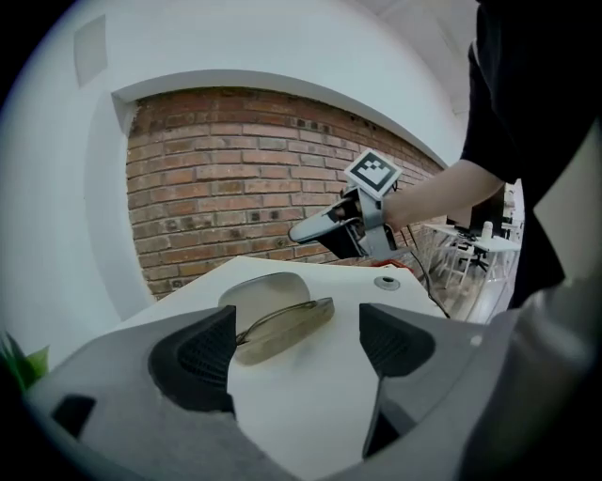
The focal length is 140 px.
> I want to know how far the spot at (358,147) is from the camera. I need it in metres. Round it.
Depth: 0.69 metres.
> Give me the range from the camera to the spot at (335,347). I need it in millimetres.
I'd estimate 169 millimetres.
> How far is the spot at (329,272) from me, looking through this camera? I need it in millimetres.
391 millimetres from the camera.
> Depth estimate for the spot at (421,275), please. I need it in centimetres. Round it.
Maybe 148 centimetres.
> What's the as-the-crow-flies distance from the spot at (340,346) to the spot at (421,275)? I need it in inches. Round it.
Roughly 80 inches in a straight line.
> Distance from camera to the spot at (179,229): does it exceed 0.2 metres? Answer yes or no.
Yes.
